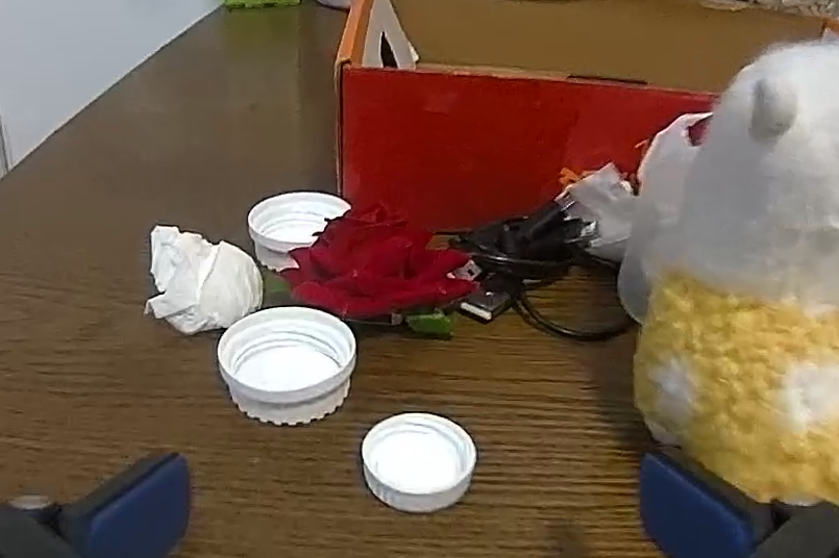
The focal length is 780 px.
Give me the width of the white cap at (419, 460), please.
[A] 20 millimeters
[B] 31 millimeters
B
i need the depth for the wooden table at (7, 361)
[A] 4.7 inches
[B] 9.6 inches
B
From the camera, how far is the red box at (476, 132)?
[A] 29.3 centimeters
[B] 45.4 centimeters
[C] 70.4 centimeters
A
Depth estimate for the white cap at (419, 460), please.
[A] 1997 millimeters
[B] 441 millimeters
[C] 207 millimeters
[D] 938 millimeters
C
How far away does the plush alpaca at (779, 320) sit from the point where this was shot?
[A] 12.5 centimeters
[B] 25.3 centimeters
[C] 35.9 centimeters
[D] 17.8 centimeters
D
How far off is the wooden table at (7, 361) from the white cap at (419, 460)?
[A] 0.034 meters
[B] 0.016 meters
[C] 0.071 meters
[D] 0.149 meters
D
